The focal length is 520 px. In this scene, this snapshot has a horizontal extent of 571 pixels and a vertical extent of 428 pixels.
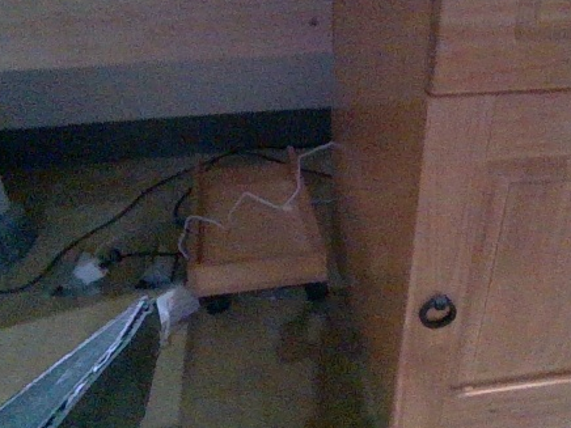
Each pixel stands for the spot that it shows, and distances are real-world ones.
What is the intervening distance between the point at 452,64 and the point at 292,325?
30.26 inches

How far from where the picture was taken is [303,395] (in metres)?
0.914

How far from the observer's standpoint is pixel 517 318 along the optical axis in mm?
589

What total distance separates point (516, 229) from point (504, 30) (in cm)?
21.0

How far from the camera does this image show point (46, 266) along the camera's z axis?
4.302 ft

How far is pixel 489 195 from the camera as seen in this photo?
489 millimetres

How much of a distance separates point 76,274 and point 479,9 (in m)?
1.125

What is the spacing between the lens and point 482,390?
2.126 ft

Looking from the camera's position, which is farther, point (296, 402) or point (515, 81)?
point (296, 402)

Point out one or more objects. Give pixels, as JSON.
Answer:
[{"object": "wooden rolling stand", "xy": [256, 231]}]

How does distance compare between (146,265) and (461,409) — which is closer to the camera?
(461,409)

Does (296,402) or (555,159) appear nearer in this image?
(555,159)

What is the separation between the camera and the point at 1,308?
1187 mm

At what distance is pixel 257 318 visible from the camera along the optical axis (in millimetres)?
1114

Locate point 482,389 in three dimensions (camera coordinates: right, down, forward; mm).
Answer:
(250, 223, 648)

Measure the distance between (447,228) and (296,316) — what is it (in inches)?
25.37

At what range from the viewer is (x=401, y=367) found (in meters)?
0.617

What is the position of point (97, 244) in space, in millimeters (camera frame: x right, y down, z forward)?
(-480, 77, 1380)
